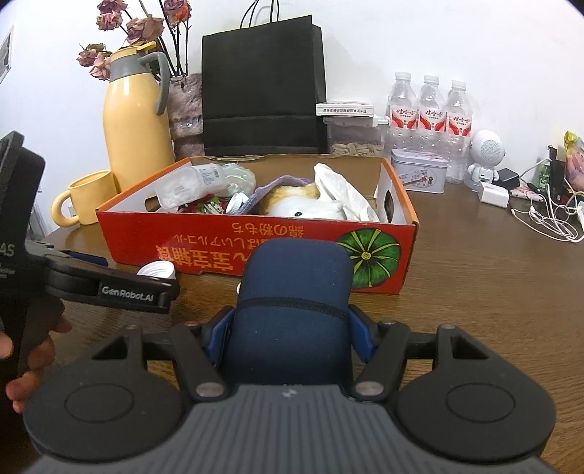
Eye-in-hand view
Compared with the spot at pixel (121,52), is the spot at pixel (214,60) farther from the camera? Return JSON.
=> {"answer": true}
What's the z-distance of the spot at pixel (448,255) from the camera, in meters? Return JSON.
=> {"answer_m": 0.275}
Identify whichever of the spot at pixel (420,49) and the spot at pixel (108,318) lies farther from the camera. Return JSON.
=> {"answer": "spot at pixel (420,49)"}
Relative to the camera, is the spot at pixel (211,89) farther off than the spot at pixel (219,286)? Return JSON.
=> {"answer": true}
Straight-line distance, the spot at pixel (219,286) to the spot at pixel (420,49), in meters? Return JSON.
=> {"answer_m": 0.596}
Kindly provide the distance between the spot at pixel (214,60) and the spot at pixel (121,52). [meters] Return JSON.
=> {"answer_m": 0.198}
